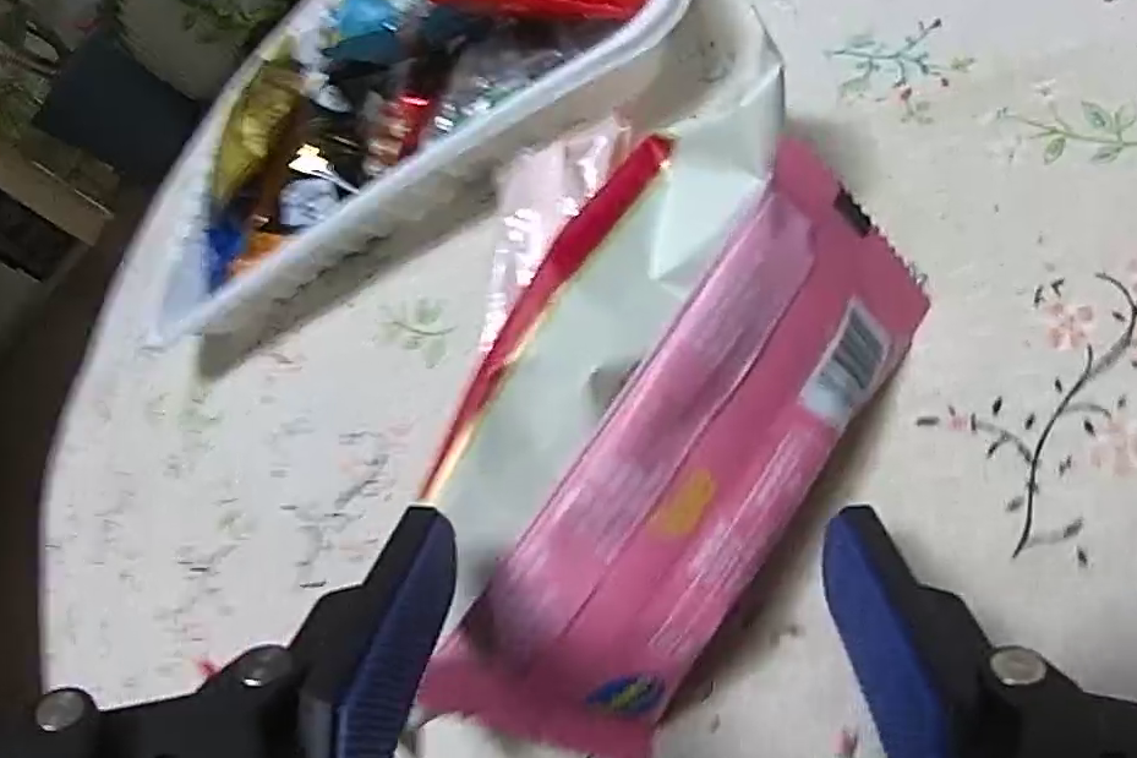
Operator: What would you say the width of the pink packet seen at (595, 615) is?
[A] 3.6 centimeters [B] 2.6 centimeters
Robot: [A]
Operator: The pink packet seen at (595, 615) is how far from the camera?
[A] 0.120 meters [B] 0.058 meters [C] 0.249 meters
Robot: [A]
